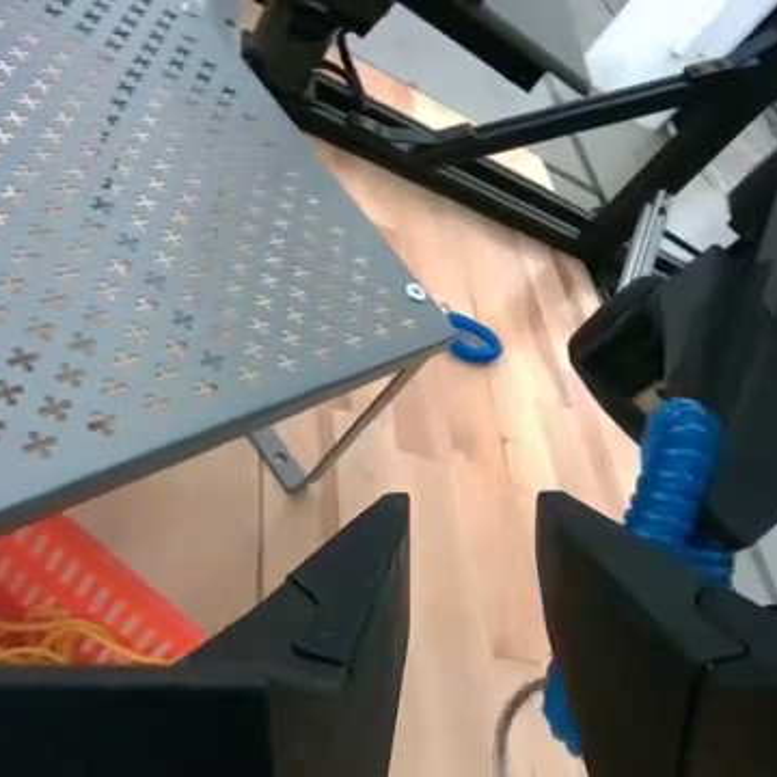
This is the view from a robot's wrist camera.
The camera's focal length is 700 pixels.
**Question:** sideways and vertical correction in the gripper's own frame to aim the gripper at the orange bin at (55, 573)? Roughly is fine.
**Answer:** 13 centimeters to the left, then 8 centimeters down

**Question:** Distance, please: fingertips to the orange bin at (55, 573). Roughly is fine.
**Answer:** Around 19 centimeters

